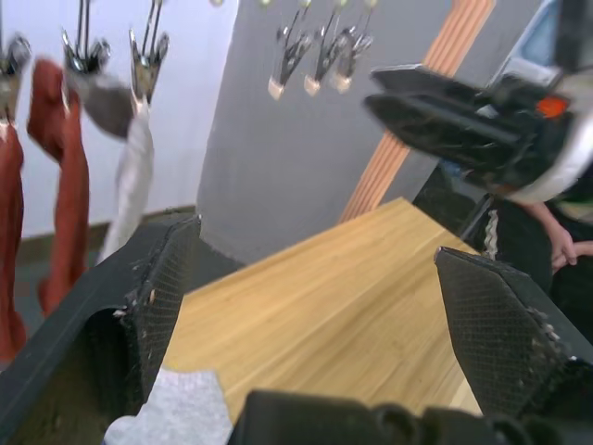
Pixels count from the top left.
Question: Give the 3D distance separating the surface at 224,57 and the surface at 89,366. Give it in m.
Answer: Somewhere around 1.109 meters.

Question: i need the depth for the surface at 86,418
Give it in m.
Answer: About 0.061 meters.

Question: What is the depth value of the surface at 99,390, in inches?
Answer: Approximately 2.5 inches.

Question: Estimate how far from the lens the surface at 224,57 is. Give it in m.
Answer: Roughly 1.035 meters.

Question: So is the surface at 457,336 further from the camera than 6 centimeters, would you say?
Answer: Yes.

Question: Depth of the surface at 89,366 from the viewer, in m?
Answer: About 0.060 meters.

